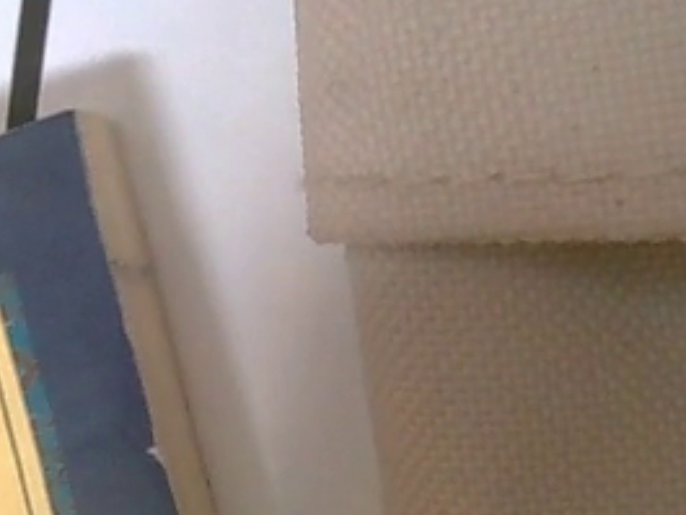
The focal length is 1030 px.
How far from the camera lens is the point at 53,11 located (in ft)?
0.35

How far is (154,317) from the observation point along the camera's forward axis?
0.322 feet

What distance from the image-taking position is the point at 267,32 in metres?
0.10

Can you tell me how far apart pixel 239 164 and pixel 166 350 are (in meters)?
0.02

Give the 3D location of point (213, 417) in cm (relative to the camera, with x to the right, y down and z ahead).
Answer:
(-1.3, 1.6, 9.9)

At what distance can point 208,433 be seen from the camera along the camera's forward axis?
99mm

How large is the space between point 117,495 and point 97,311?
0.056 feet

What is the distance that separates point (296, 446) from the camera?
0.313 ft

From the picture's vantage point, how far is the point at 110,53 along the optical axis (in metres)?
0.10

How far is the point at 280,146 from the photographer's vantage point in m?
0.10

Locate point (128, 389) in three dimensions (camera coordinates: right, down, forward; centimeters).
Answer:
(-2.0, 1.2, 9.2)

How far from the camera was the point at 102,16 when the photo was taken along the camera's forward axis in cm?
10.3

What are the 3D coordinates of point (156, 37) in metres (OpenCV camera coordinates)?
(-0.018, -0.021, 0.100)

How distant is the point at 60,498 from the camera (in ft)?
0.30
